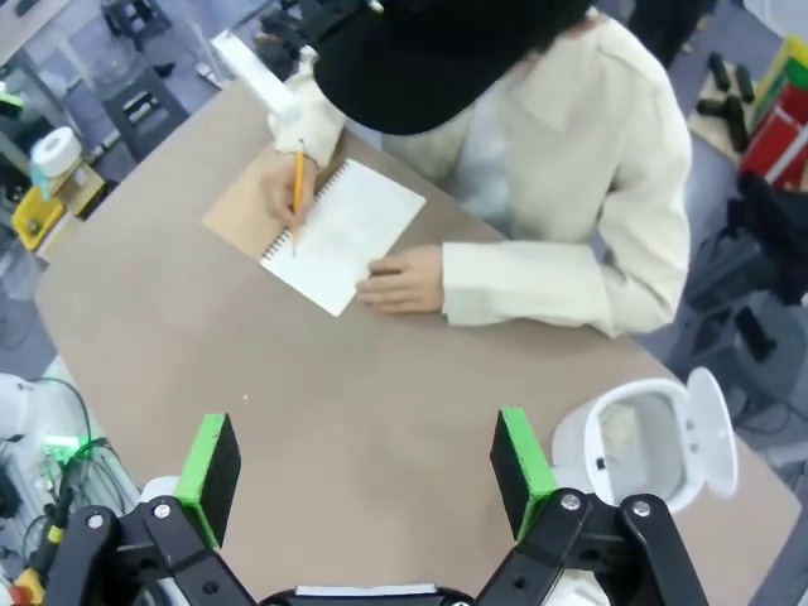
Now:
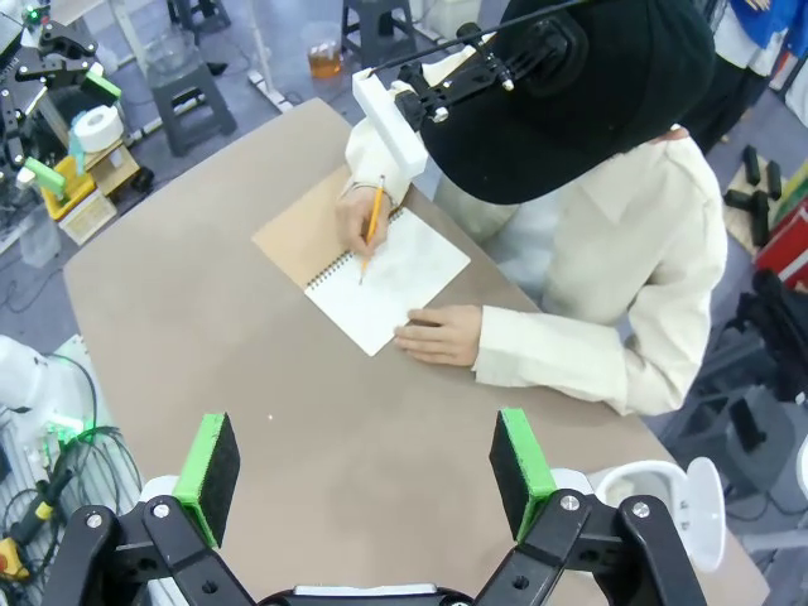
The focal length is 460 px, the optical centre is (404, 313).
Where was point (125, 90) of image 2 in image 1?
[79, 110]
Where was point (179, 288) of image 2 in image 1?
[141, 286]
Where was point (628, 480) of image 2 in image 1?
[626, 405]
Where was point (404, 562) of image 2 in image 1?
[403, 525]
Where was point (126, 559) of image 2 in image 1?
on the gripper
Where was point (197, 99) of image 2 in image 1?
[150, 103]
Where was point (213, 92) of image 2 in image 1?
[164, 93]
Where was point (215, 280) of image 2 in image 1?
[174, 271]
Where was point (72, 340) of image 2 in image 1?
[56, 360]
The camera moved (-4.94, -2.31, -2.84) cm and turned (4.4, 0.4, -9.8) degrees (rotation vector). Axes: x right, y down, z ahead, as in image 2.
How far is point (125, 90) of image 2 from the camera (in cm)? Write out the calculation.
In image 1: (79, 110)
Lens distortion: too large to triangulate
Estimated depth: about 218.0 cm
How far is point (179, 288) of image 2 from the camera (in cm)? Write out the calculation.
In image 1: (141, 286)
Lens distortion: too large to triangulate
Estimated depth: about 66.0 cm
